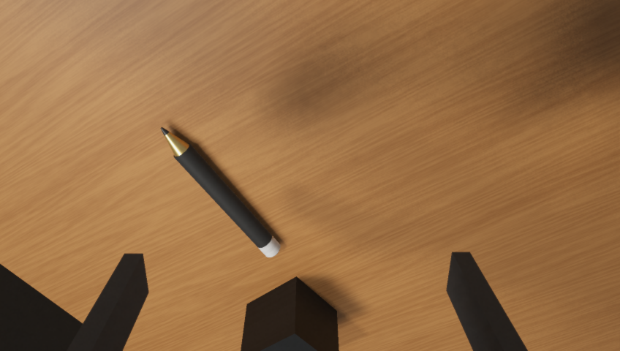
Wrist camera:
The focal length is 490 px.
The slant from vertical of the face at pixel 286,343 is 89°.
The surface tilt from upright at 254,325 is 0°.
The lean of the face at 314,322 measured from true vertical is 0°.
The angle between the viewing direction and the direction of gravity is 36°.
